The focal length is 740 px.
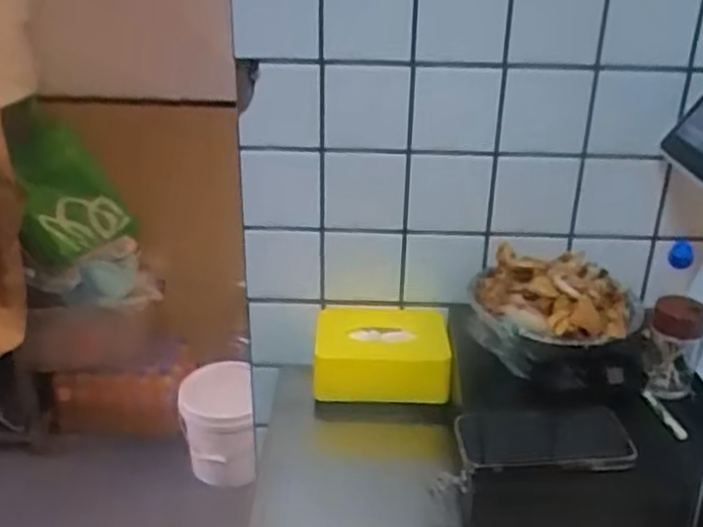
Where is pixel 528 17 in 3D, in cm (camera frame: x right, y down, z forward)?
(16.1, -22.3, 67.1)

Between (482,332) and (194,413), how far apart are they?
5.465ft

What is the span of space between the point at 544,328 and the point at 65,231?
2.26 meters

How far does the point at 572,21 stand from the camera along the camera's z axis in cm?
75.2

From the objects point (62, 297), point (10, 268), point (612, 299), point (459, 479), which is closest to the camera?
point (459, 479)

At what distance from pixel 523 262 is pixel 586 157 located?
5.39 inches

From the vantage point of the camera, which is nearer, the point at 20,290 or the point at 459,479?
the point at 459,479

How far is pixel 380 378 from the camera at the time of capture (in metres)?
0.88

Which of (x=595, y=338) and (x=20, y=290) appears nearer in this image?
(x=595, y=338)

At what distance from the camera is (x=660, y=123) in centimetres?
77.4

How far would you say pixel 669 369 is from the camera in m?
0.74

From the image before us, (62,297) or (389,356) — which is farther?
(62,297)

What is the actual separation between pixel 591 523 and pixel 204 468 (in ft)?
6.27

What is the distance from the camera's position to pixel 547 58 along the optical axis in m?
0.80

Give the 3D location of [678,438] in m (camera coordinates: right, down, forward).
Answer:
(0.305, 0.163, 0.691)

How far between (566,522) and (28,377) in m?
2.34

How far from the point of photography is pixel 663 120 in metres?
0.77

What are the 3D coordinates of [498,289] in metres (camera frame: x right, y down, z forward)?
(0.164, 0.029, 0.828)

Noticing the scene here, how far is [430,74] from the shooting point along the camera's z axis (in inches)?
33.61

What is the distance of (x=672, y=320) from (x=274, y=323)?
51.0cm

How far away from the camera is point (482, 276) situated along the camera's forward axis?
2.858 feet

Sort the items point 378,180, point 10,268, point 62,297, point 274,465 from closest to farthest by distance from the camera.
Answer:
point 378,180
point 274,465
point 10,268
point 62,297

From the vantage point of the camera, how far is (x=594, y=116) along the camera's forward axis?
78.4 centimetres
